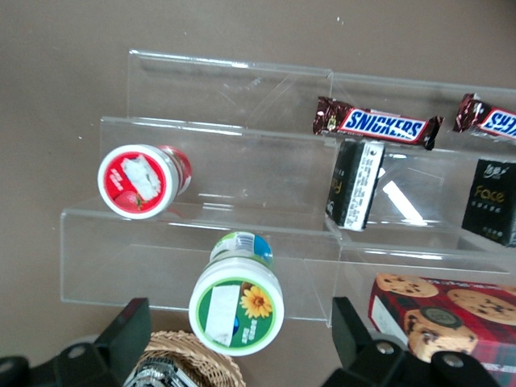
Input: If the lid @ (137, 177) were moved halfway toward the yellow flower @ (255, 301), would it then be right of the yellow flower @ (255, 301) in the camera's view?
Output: no
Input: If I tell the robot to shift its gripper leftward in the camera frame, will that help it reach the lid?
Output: yes
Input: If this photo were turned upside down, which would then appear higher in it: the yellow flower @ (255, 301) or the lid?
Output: the yellow flower
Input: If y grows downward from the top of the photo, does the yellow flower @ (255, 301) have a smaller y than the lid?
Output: no
